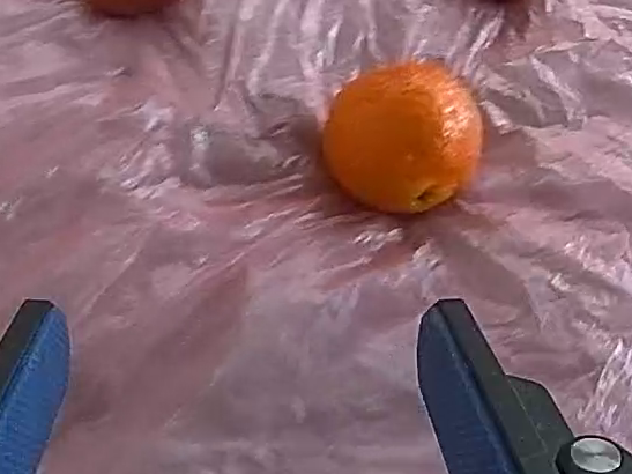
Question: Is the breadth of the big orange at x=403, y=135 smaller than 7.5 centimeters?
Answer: Yes.

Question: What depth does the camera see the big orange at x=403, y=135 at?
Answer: 18.5 centimeters.

